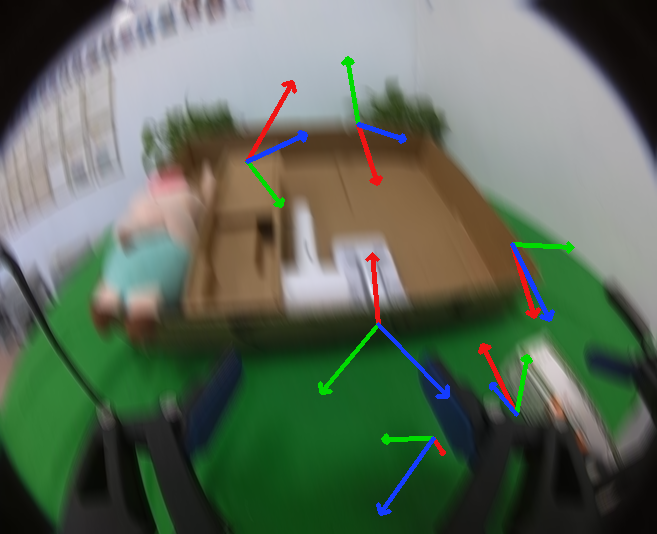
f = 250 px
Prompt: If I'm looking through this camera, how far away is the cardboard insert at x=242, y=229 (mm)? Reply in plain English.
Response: The z-distance from the camera to the cardboard insert at x=242, y=229 is 262 millimetres.

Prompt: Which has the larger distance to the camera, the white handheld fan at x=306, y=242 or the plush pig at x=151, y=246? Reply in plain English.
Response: Out of the white handheld fan at x=306, y=242 and the plush pig at x=151, y=246, the one further from the camera is the white handheld fan.

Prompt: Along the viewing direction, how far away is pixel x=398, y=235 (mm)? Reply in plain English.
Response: Looking through the camera, pixel x=398, y=235 is about 319 millimetres away.

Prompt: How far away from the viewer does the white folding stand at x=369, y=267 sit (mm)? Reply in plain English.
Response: In camera coordinates, the white folding stand at x=369, y=267 has a depth of 259 millimetres.

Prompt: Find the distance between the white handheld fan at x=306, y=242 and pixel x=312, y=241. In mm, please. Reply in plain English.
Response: Measured point to point, the white handheld fan at x=306, y=242 and pixel x=312, y=241 are 9 millimetres apart.

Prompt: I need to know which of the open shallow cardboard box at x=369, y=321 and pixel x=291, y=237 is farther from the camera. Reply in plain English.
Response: Ranking the open shallow cardboard box at x=369, y=321 and pixel x=291, y=237 by depth, the farther comes out as pixel x=291, y=237.

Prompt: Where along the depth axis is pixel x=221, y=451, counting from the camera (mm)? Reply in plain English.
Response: The depth of pixel x=221, y=451 is 144 millimetres.

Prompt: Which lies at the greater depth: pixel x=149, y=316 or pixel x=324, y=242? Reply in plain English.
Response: Of pixel x=149, y=316 and pixel x=324, y=242, the one with the larger depth is pixel x=324, y=242.

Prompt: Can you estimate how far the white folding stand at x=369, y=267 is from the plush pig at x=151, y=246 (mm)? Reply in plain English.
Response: As the crow flies, the plush pig at x=151, y=246 to the white folding stand at x=369, y=267 is 210 millimetres.

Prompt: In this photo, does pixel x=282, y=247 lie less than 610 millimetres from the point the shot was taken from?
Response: yes

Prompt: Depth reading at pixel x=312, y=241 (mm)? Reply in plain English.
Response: From the lens, pixel x=312, y=241 is about 258 millimetres away.

